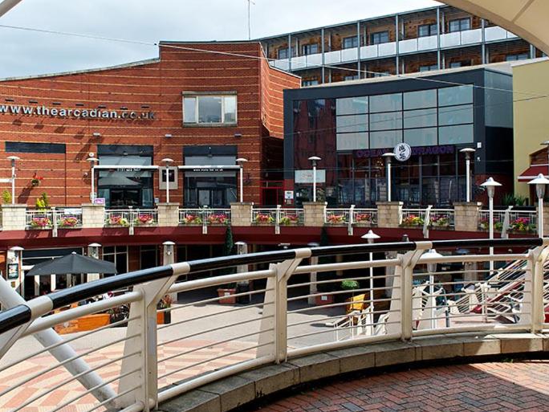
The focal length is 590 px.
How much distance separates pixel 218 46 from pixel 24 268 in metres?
16.5

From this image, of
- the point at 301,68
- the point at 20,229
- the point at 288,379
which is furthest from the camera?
the point at 301,68

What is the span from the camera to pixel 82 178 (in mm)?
32572

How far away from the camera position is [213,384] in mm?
3790

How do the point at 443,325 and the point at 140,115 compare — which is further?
the point at 140,115

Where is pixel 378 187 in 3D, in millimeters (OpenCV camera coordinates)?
(5785, -1039, 33282)

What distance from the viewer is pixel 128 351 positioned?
3218 millimetres

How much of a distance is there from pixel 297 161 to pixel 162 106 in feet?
28.0

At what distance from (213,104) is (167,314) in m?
18.5

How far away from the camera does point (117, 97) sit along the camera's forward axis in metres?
33.3

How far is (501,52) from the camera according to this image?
1581 inches

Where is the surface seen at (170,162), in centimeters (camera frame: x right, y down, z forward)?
(-598, -249, 3353)

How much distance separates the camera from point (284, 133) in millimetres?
34763

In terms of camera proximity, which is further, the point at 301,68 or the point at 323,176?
the point at 301,68

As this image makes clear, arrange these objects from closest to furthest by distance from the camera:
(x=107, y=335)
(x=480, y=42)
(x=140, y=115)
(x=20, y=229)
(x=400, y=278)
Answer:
1. (x=400, y=278)
2. (x=107, y=335)
3. (x=20, y=229)
4. (x=140, y=115)
5. (x=480, y=42)

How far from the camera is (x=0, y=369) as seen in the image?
2174mm

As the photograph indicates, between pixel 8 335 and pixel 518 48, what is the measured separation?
43.2m

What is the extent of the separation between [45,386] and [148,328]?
3.28 metres

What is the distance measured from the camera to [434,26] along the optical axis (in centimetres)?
4230

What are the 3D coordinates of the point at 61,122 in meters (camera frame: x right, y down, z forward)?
(-11.80, -4.62, 32.00)

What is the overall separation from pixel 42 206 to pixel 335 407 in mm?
27163

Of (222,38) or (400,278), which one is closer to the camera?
(400,278)

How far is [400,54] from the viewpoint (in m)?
42.5
